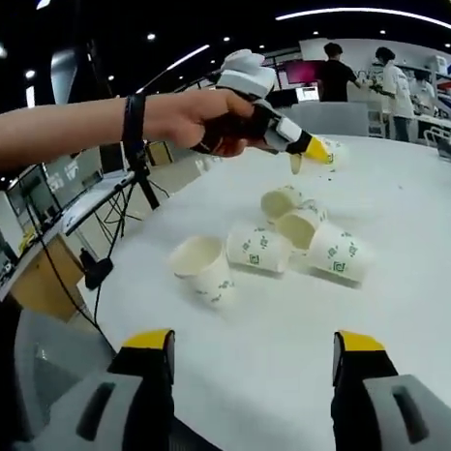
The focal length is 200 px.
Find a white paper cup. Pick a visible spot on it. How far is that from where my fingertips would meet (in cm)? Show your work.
Where the fingertips would meet: at (269, 316), depth ≈ 12.8 cm
White paper cup: at (256, 247), depth ≈ 29.0 cm
Forward = object depth - fingertip depth = 29.0 - 12.8 = 16.2 cm
Right of the fingertips ≈ -0.5 cm
Down from the fingertips ≈ -3.5 cm
Total distance = √(forward² + right² + down²) = √(16.2² + (-0.5)² + (-3.5)²) = 16.6 cm
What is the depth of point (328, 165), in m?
0.280
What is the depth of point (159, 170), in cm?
413.1
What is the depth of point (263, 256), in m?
0.287
